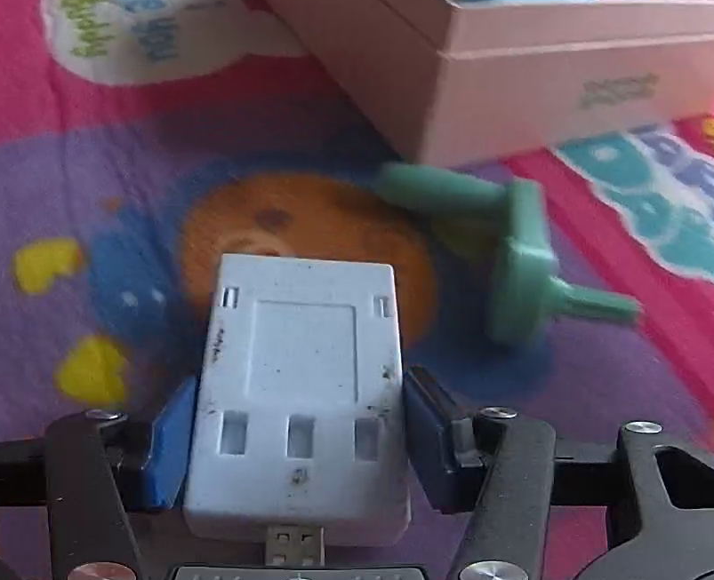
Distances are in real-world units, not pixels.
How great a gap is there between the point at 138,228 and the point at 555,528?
151 millimetres

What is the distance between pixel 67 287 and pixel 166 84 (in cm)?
11.5

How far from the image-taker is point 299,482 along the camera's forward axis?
12.4 cm

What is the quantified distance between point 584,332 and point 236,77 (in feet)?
0.574

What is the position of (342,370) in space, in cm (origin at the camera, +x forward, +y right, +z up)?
(14.5, -0.3, -1.8)

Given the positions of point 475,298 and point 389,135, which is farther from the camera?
point 389,135

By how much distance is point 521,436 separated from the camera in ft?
0.322

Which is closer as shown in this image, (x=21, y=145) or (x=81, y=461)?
(x=81, y=461)

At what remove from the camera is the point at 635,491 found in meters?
0.079

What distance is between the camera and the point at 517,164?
9.99 inches

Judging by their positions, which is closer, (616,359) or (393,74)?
(616,359)

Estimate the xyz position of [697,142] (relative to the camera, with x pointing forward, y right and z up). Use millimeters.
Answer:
(291, 169, 68)

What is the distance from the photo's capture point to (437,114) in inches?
8.57

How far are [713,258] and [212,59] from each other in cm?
22.8

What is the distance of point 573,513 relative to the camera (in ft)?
0.504

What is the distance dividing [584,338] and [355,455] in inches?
3.97

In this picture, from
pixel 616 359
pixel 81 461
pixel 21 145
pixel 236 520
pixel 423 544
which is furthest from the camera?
pixel 21 145

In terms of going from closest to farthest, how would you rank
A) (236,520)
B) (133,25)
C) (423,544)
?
1. (236,520)
2. (423,544)
3. (133,25)

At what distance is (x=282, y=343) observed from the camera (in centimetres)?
15.0

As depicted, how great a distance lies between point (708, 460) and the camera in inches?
3.34

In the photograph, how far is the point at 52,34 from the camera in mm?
279

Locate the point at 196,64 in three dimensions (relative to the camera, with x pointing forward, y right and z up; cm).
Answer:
(27.3, -6.9, 9.8)

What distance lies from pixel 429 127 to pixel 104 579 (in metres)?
0.189
